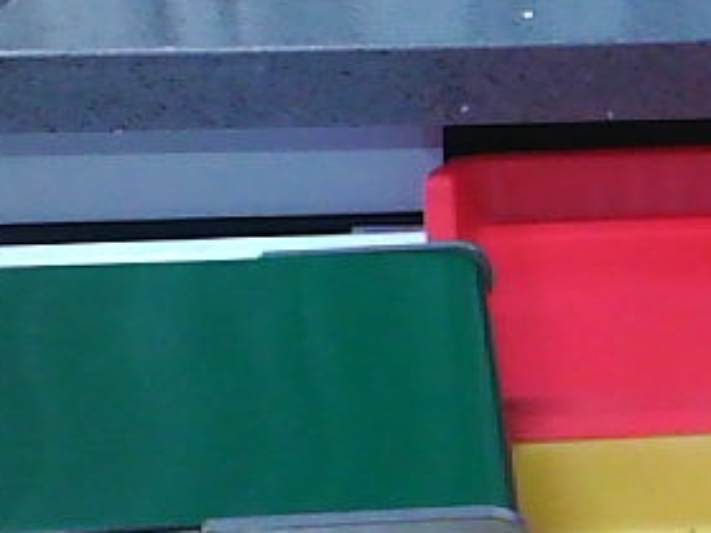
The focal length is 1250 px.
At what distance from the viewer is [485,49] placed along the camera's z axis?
0.574 meters

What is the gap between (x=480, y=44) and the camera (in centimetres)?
57.5

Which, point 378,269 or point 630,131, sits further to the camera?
point 630,131

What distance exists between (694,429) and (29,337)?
21.0cm

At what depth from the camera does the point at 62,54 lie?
585mm

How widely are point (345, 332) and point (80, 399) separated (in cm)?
8.0

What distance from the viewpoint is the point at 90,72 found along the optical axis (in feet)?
1.928

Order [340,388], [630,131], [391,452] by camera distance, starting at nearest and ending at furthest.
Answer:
1. [391,452]
2. [340,388]
3. [630,131]

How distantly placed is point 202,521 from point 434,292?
0.131 meters

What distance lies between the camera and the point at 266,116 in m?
0.593

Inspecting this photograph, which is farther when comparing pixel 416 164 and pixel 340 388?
pixel 416 164

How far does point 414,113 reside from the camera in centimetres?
58.9

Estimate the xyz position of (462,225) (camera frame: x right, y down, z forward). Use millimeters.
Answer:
(50, -19, 580)

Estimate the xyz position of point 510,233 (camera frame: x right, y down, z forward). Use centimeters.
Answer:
(7.6, -1.6, 60.7)

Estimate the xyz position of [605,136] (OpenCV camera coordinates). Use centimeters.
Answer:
(12.2, -6.4, 61.0)

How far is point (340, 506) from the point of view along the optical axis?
308 mm

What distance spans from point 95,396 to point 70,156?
283 millimetres

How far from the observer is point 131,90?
59.0 centimetres

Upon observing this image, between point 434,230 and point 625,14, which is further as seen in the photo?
point 625,14

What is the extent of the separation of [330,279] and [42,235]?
268 mm

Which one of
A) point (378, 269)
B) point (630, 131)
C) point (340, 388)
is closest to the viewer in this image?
point (340, 388)

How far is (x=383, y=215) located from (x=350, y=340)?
26.0 cm

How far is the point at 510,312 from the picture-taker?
535 mm
